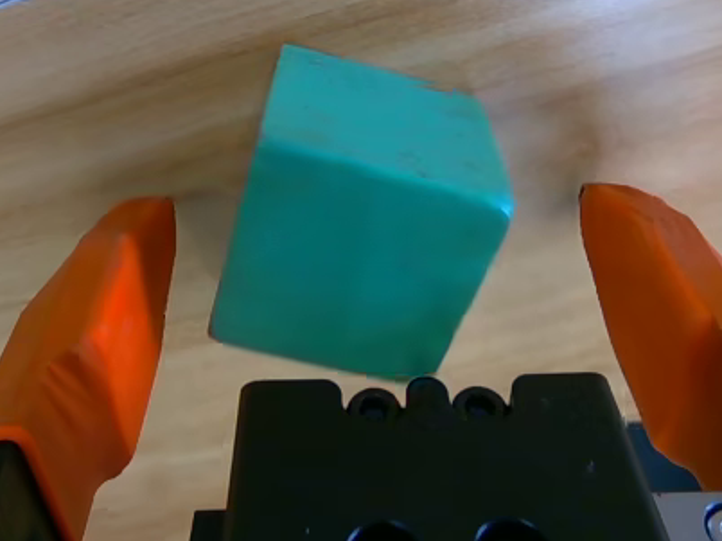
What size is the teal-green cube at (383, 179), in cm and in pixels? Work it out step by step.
Physical size ≈ 5.4 cm
Opposite edges: (335, 365), (410, 78)
Apparent size = sqrt((410 - 335)^2 + (365 - 78)^2) = 297 px
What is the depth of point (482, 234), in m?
0.11
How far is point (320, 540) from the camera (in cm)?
6.4
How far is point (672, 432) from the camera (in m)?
0.10
